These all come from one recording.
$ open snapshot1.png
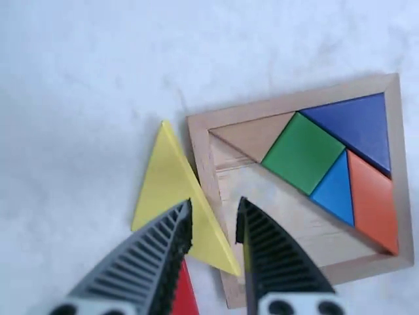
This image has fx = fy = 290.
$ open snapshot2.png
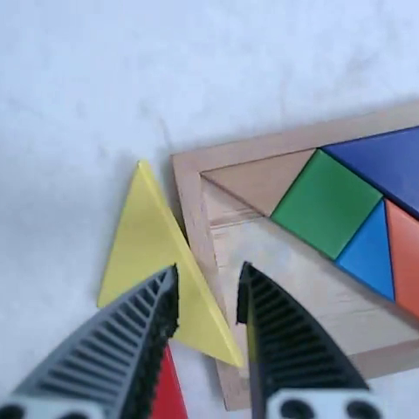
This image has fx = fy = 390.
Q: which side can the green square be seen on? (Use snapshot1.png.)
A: right
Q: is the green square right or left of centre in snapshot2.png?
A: right
